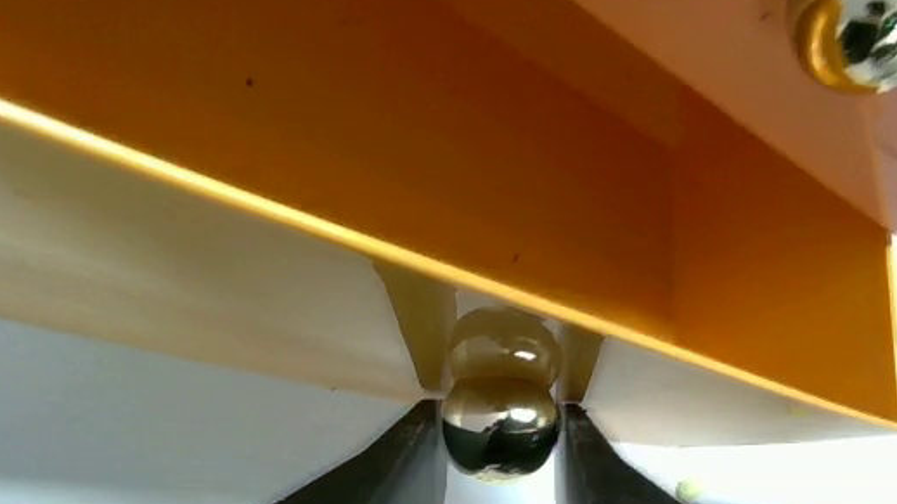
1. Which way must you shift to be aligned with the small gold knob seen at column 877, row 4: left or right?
Confirmed: right.
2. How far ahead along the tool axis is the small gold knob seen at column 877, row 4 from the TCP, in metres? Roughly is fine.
0.01m forward.
